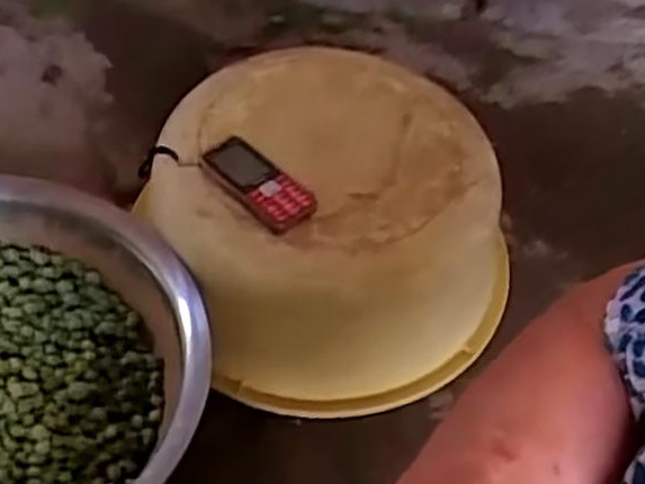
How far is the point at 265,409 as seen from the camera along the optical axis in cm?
90.9

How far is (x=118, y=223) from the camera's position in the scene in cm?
90.2

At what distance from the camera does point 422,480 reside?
31.2 centimetres

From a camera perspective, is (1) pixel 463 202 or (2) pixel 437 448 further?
(1) pixel 463 202

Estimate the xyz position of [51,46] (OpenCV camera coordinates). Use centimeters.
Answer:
(-38.9, -28.0, 123.4)

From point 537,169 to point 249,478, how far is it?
0.537m

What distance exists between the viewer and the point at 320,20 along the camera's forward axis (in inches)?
48.74

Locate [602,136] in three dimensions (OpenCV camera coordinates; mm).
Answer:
(365, -137, 1153)

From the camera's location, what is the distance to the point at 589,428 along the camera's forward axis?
13.03 inches

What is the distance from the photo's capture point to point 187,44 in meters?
1.202

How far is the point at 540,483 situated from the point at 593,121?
36.61 inches

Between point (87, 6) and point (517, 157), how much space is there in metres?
0.657

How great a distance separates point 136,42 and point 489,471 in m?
1.024

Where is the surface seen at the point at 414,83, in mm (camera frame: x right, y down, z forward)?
(102, -175, 970)

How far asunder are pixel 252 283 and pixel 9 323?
9.98 inches

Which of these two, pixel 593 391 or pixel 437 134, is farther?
pixel 437 134

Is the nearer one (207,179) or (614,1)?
(207,179)

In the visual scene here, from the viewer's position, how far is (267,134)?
0.911 metres

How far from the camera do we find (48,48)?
1.235 meters

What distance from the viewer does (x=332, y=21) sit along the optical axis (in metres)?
1.247

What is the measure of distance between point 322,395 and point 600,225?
42.5 centimetres

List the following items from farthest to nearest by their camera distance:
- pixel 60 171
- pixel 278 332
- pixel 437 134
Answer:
pixel 60 171
pixel 437 134
pixel 278 332

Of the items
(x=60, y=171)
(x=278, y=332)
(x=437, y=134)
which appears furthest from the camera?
(x=60, y=171)
